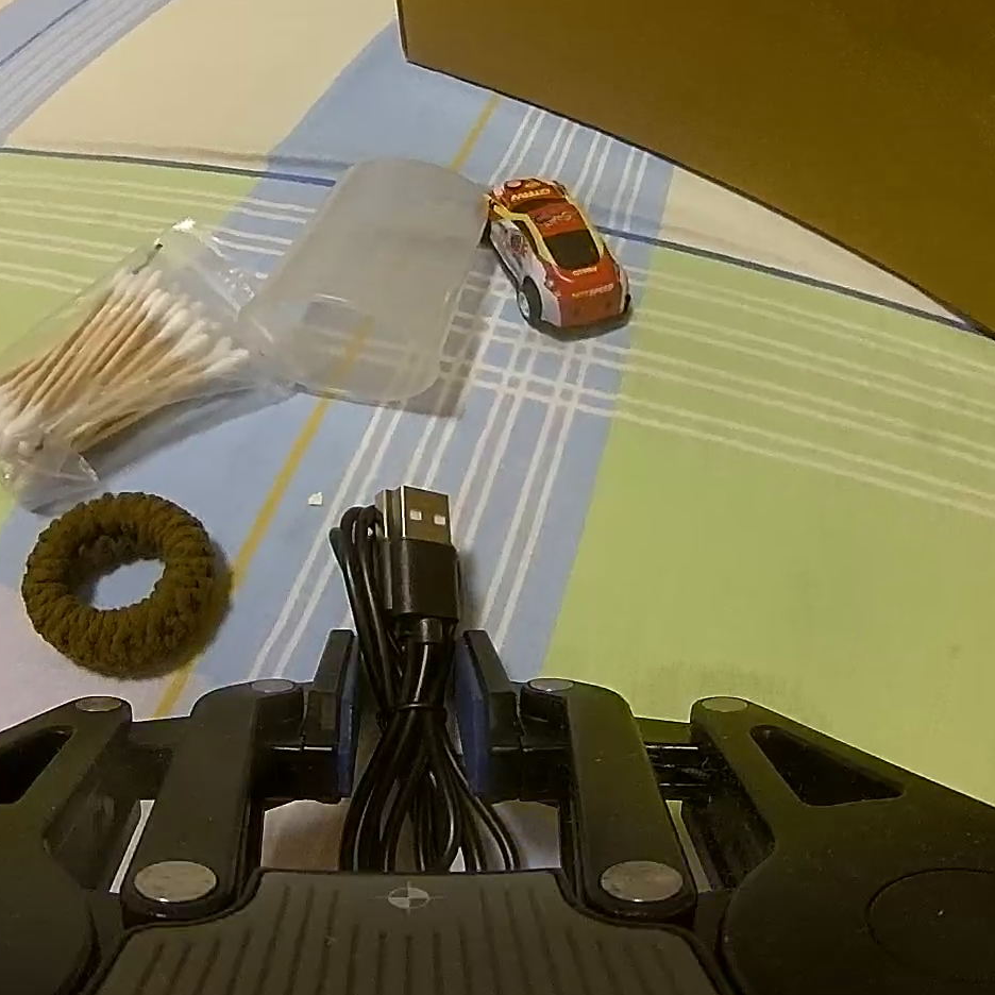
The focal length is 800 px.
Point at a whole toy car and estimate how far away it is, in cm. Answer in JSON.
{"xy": [566, 275], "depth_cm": 21.6}
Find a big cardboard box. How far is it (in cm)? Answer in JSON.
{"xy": [837, 7], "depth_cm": 17.7}
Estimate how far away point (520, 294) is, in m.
0.230
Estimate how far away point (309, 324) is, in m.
0.227
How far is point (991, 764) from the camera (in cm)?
14.4
